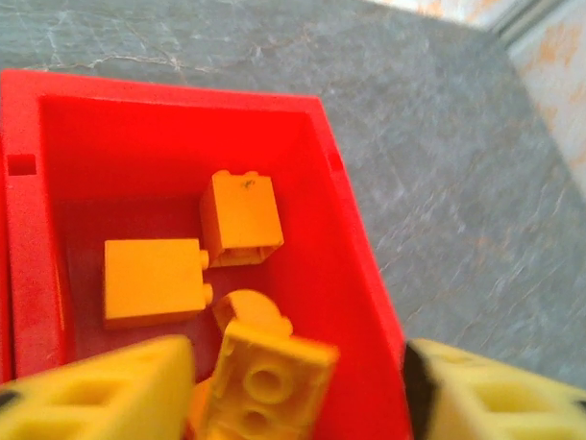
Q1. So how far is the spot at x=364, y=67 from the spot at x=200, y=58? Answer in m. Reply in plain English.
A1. I'd say 0.149 meters.

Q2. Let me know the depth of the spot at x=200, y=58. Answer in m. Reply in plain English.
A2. 0.254 meters.

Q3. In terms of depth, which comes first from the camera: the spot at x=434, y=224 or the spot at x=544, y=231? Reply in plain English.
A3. The spot at x=434, y=224 is in front.

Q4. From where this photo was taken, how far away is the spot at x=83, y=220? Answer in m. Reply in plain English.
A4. 0.177 meters.

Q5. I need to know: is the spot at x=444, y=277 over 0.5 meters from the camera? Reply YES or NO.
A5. NO

